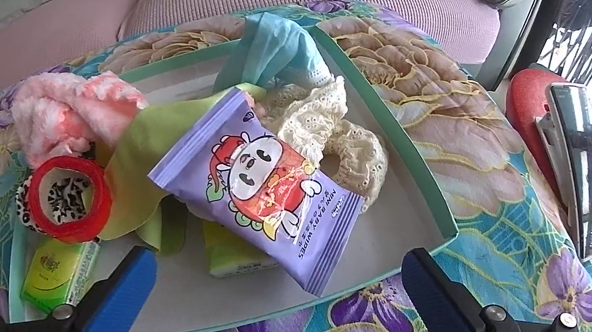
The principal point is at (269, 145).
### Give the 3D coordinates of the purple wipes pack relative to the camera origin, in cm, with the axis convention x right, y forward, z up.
-2.1, 13.0, -0.3

